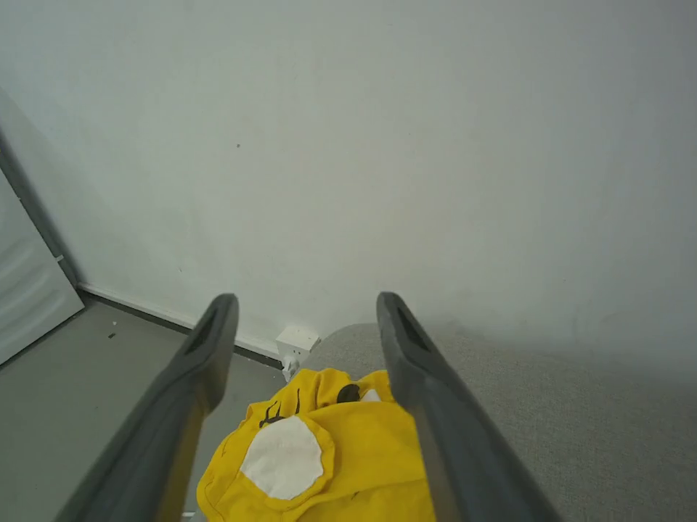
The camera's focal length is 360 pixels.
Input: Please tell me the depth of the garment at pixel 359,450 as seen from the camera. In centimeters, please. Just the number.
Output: 28.8
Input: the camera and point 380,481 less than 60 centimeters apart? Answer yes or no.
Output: Yes.
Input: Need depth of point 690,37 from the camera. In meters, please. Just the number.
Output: 0.292
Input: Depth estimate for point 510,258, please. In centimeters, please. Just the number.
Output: 47.9
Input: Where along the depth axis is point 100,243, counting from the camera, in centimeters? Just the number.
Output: 100.0
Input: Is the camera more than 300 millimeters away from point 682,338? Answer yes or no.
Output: Yes.
